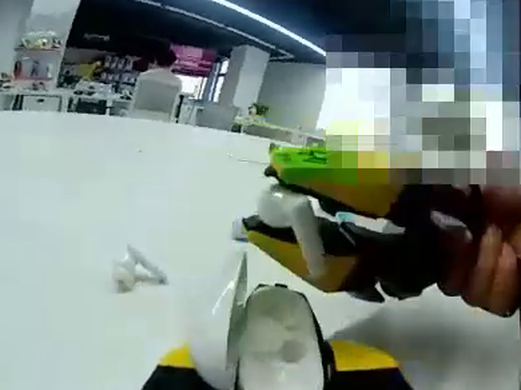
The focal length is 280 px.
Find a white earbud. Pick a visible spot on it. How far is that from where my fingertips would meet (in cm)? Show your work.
Where the fingertips would meet: at (270, 315), depth ~ 12.4 cm
White earbud: at (283, 209), depth ~ 8.4 cm
Forward = object depth - fingertip depth = 8.4 - 12.4 = -4.0 cm
Right of the fingertips ~ 0.5 cm
Down from the fingertips ~ -5.0 cm
Straight-line distance = sqrt(forward**2 + right**2 + down**2) = sqrt((-4.0)**2 + 0.5**2 + (-5.0)**2) = 6.4 cm
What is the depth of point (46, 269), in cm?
12.3
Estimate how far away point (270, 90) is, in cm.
558.5
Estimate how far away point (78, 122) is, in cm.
60.3
